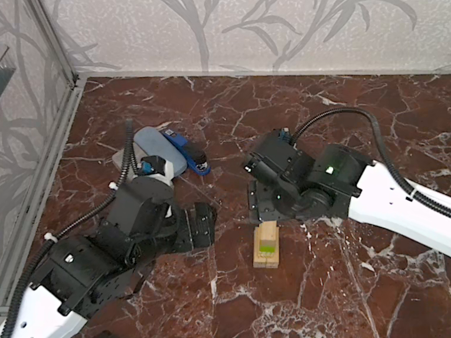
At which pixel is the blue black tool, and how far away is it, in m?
(195, 158), 1.012 m
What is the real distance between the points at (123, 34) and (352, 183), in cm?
87.5
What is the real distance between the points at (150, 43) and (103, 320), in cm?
69.8
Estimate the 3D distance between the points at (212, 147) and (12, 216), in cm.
48.4
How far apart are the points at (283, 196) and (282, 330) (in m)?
0.343
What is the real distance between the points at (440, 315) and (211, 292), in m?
0.444
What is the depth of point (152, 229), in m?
0.551
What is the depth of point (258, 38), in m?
1.190
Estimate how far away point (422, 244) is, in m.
0.501
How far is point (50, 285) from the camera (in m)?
0.471
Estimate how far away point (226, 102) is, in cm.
118.0
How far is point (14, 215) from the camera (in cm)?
101.0
